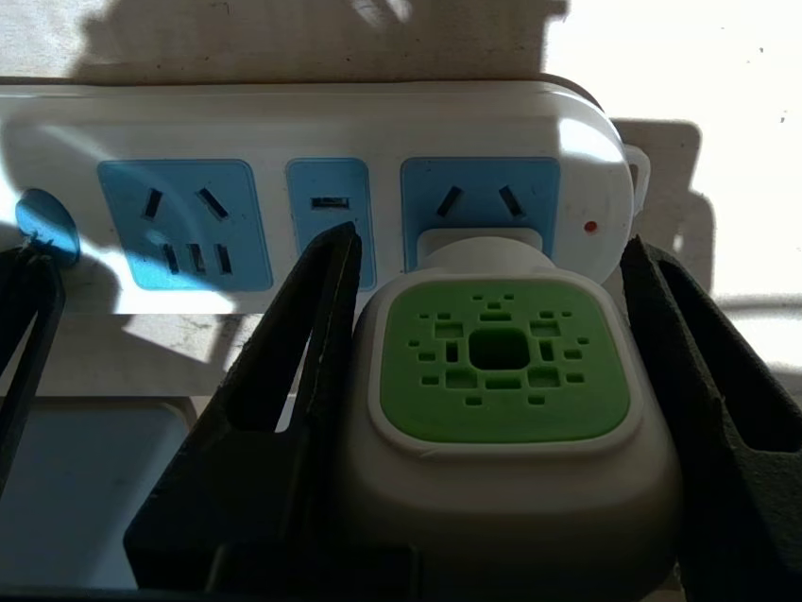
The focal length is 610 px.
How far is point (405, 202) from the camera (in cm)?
15.0
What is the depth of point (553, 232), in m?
0.14
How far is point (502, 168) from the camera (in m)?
0.15
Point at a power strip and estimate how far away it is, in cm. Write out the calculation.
Position in the image: (193, 178)
Endpoints: (253, 86), (255, 311)
Span in pixels = √((255 − 253)² + (311 − 86)²) = 225 px
True span ≈ 6.0 cm
Distance from the camera = focal length × true span / span in pixels = 610 × 6.0 / 225 = 16.3 cm
